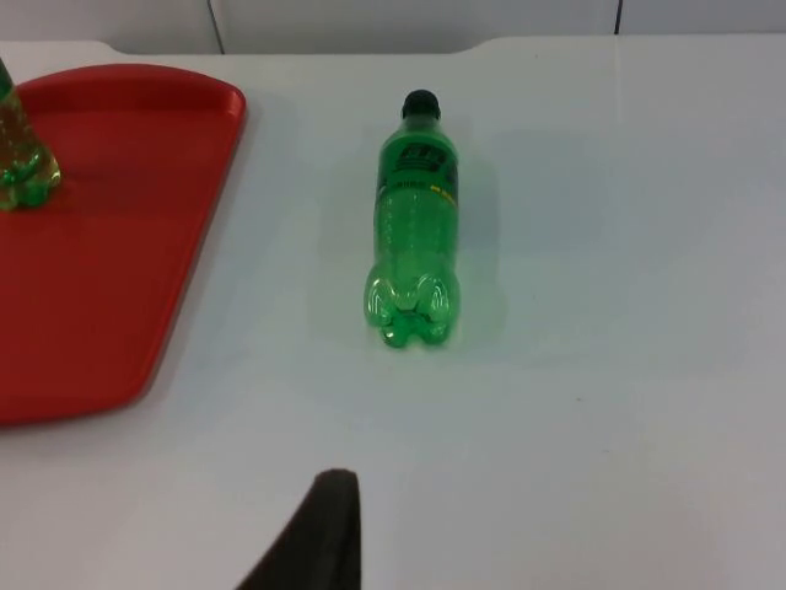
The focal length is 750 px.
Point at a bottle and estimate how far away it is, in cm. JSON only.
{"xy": [410, 285], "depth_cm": 45.9}
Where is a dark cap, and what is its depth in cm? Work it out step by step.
Position in the image: (419, 103)
Endpoints: (404, 103), (438, 104)
Size in the image = √((438 − 404)² + (104 − 103)²) = 34 px
True size ≈ 2.6 cm
Depth = focal length × true size ÷ size in the image = 750 × 2.6 ÷ 34 = 57.4 cm
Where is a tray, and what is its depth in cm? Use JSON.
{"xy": [96, 263], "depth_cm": 56.7}
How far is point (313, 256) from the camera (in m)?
0.56
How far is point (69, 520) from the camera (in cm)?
43.2
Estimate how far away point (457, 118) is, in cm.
65.1
